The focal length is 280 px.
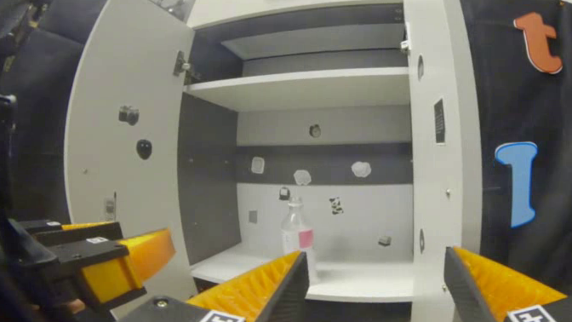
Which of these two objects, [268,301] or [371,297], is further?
[371,297]

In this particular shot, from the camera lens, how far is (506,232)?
2.038 ft

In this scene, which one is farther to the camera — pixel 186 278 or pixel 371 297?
pixel 186 278

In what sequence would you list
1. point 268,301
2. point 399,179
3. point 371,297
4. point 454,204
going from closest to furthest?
point 268,301
point 454,204
point 371,297
point 399,179

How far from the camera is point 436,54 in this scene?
208mm

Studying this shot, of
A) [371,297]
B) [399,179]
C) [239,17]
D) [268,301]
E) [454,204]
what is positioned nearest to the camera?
[268,301]

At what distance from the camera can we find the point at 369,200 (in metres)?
0.709

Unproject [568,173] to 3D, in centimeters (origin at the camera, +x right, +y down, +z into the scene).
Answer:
(85.2, 7.2, 50.5)

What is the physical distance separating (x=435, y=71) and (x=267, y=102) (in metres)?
0.521

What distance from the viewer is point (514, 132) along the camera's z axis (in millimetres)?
598

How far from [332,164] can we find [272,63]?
1.262ft

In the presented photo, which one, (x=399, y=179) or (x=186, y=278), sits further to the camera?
(x=399, y=179)

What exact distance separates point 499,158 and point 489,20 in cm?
53.4

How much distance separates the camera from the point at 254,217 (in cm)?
81.8

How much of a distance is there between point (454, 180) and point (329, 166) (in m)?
0.562

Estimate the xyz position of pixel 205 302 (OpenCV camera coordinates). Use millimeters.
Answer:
(-41, 69, 103)

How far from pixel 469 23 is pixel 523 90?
1.024ft

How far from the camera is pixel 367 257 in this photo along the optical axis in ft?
2.206

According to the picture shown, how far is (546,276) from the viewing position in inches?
21.60

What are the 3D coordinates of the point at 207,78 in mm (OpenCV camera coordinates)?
(-211, -224, 649)

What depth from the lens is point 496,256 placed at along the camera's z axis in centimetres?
63.6

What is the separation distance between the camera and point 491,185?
636 mm

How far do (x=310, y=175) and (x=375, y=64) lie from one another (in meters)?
0.394
